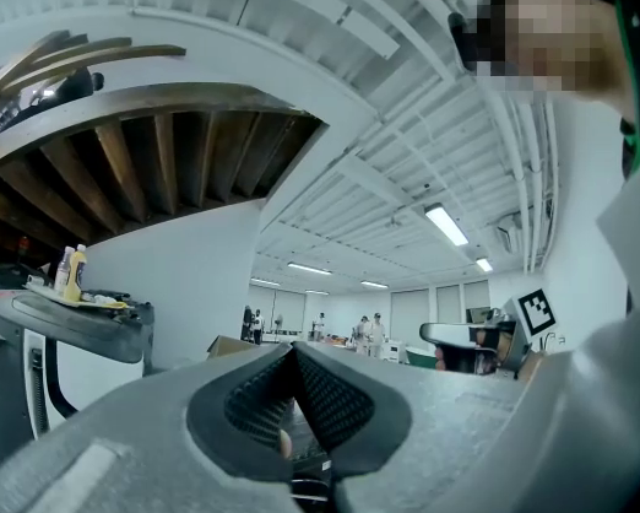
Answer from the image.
In this picture, how far from the camera is the point at (450, 255) in feet? -> 12.0 ft
What's the depth of the point at (282, 167) in this frame in feet? -> 5.7 ft
Give me the depth of the point at (217, 298). Give it in feet. -> 5.5 ft
Could you estimate how far the point at (363, 277) is from the camera in feet? -> 16.7 ft
